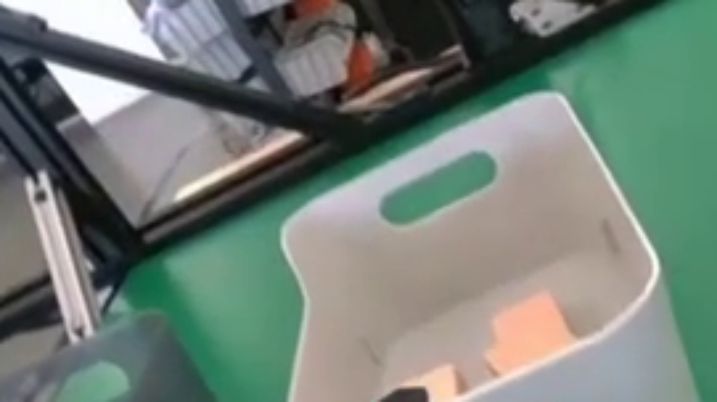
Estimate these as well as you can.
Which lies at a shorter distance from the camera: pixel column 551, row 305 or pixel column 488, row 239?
pixel column 551, row 305
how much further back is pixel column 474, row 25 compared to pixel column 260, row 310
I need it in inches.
5.0
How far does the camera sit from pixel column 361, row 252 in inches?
15.5
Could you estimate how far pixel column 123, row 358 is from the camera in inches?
15.3
